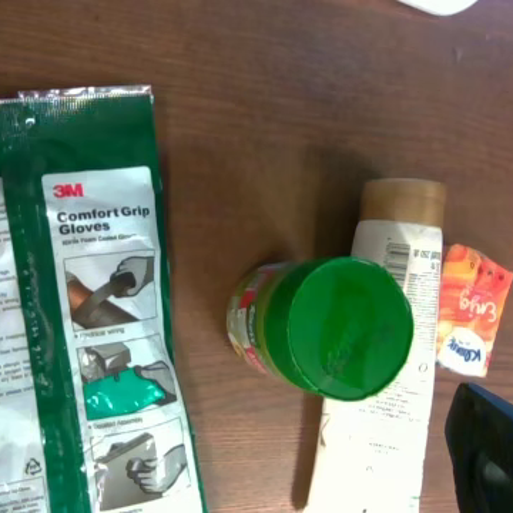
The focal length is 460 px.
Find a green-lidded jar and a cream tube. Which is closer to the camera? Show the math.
Green-lidded jar: pixel (321, 322), depth ≈ 20.5 cm
Cream tube: pixel (368, 470), depth ≈ 27.5 cm
Comparison: 20.5 < 27.5
Closer: green-lidded jar
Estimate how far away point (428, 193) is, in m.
0.27
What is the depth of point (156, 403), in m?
0.25
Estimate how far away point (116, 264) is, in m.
0.25
